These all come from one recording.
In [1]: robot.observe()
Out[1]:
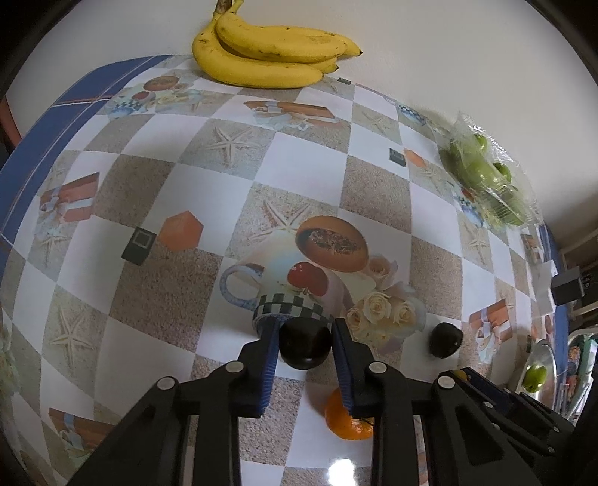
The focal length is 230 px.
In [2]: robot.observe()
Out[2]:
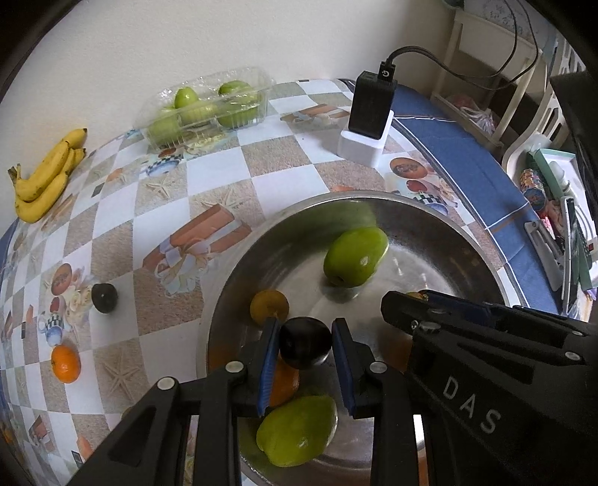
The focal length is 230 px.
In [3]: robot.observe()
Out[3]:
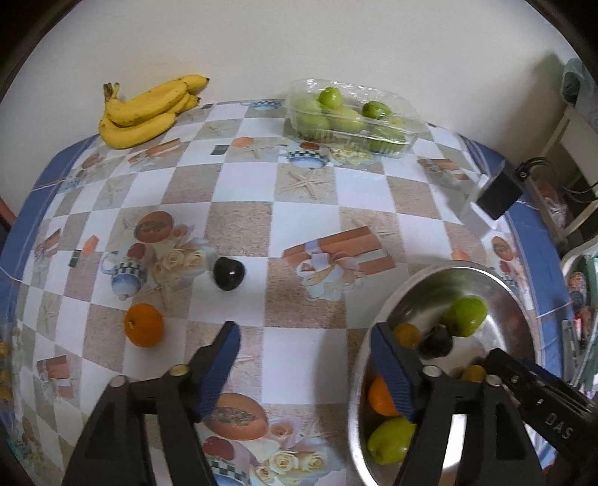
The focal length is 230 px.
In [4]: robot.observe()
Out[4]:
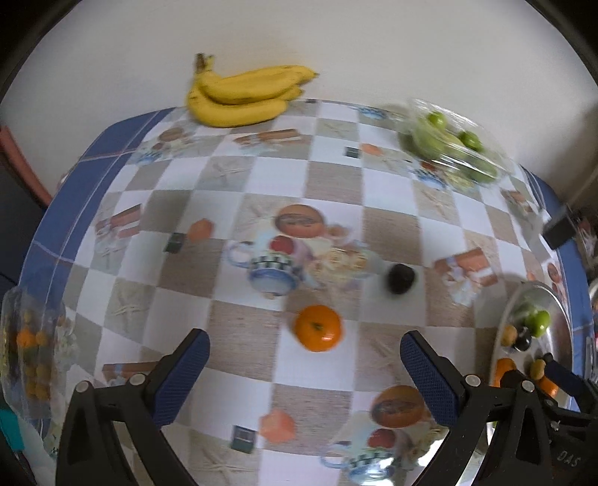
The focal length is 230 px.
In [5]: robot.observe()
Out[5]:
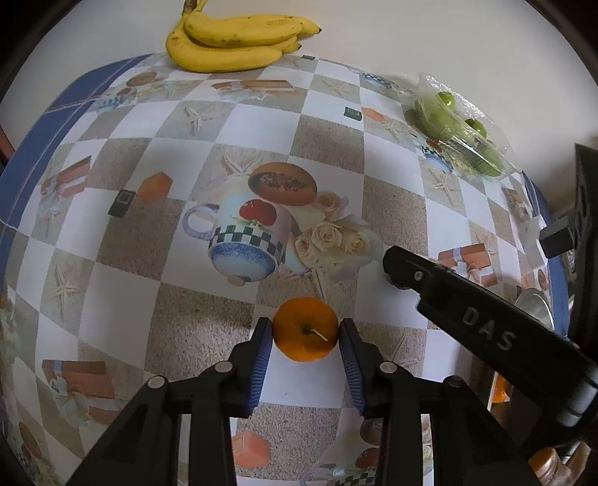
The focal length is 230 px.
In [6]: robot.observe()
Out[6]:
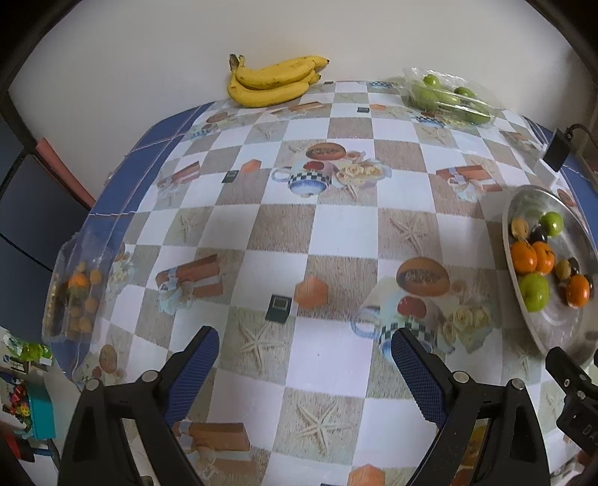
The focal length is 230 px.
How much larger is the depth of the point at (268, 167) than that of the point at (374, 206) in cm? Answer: 5.4 centimetres
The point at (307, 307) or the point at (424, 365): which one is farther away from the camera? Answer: The point at (307, 307)
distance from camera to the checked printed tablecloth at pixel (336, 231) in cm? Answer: 22.3 centimetres
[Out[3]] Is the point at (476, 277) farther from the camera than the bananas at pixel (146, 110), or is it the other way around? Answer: The bananas at pixel (146, 110)
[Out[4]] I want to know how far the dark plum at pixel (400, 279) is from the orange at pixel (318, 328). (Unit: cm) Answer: 8.4 centimetres
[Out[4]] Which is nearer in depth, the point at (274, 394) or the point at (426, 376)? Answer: The point at (426, 376)
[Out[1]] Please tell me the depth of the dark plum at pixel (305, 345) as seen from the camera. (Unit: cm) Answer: 10.6 centimetres
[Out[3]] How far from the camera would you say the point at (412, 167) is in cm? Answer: 27.1 centimetres
